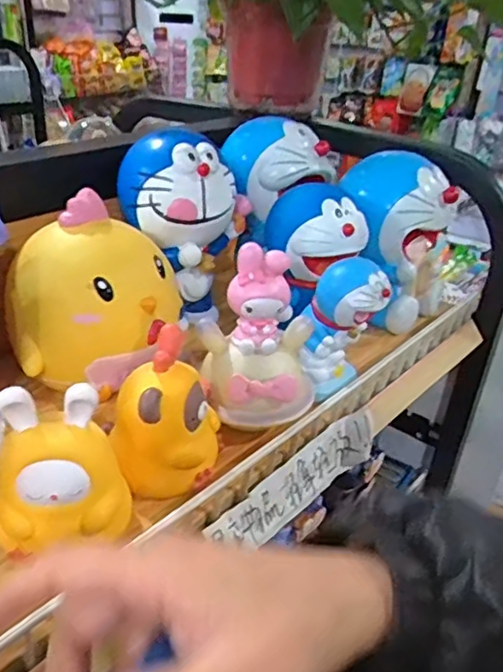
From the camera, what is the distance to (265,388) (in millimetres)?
456

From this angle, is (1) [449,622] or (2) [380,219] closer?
(1) [449,622]

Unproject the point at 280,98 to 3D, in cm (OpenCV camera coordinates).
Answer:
(3.4, -28.3, 76.4)

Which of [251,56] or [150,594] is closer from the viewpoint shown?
[150,594]

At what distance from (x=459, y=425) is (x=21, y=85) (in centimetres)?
160.0

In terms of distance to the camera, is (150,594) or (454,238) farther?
(454,238)

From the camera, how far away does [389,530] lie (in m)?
0.259

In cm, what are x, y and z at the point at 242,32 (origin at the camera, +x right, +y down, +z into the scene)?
(-1.2, -34.4, 72.9)

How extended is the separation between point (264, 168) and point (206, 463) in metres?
0.345

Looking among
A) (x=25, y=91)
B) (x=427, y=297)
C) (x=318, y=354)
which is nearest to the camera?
(x=318, y=354)

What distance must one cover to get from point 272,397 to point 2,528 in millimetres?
209

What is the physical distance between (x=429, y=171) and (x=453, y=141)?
192.1cm

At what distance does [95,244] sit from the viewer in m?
0.484

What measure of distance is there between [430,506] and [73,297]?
0.315 m

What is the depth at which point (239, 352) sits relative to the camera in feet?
1.529

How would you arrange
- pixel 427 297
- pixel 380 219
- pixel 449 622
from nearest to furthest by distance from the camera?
pixel 449 622 < pixel 380 219 < pixel 427 297

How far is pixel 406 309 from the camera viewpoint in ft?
2.158

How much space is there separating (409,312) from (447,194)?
12.2cm

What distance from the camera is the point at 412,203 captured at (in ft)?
1.994

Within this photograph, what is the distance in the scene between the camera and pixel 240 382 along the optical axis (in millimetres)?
458

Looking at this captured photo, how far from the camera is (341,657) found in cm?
20.9

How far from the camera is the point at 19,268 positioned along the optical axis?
487 millimetres

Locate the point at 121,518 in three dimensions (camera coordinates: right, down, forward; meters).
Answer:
(-0.082, 0.116, 0.376)
